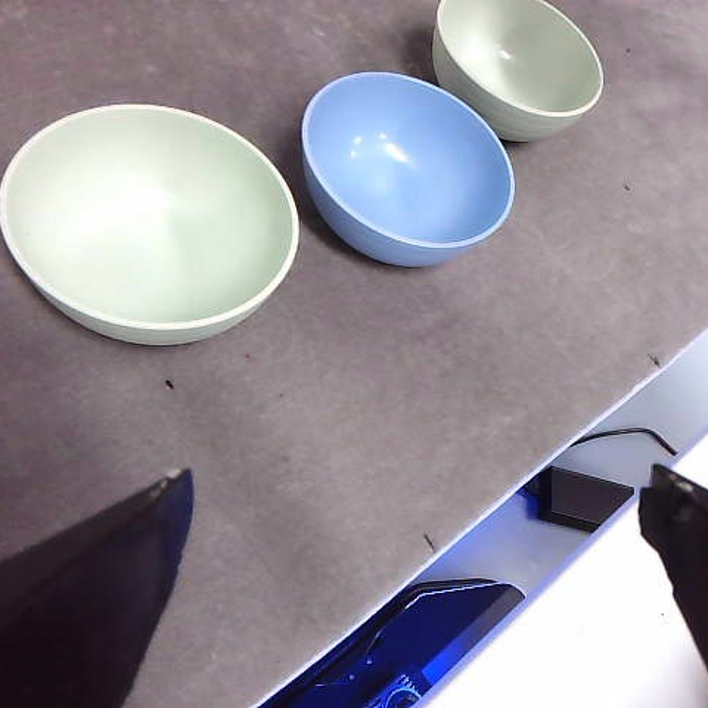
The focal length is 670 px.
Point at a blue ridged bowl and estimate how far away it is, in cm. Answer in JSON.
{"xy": [407, 165], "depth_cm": 47.2}
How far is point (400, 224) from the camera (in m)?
0.45
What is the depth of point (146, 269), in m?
0.37
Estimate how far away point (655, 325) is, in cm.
49.4
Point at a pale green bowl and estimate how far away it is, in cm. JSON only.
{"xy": [149, 221], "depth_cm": 38.2}
